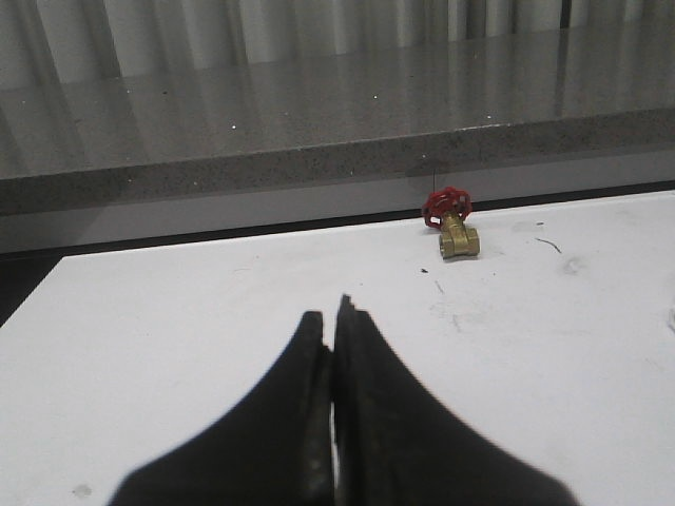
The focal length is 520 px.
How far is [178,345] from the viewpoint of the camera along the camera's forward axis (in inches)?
16.36

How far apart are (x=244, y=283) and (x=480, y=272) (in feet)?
0.719

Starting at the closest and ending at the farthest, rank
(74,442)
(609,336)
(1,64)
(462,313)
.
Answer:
(74,442)
(609,336)
(462,313)
(1,64)

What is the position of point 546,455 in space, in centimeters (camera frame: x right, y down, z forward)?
(11.6, 12.6, 29.1)

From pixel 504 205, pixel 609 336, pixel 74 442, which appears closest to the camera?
pixel 74 442

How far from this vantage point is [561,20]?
1.111 m

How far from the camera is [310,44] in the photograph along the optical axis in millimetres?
1140

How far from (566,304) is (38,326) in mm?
450

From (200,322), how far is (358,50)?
85.3 cm

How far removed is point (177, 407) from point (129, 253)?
0.880ft

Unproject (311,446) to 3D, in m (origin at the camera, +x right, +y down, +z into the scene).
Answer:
(-0.004, 0.030, 0.071)

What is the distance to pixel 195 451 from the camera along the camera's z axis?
0.215 ft

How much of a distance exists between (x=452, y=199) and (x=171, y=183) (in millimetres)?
297

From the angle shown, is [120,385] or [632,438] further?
[120,385]

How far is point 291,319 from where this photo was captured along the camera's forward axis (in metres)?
0.431

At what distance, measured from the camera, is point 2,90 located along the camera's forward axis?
113.0cm

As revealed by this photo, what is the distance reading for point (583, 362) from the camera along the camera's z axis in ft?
1.158

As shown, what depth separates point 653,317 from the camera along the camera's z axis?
0.385 metres

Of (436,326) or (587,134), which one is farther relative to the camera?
(587,134)

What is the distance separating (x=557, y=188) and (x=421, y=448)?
1.841 feet

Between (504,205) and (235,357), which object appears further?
(504,205)

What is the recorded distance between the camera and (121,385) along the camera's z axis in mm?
380

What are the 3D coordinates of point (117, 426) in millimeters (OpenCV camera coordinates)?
(-146, 130, 344)
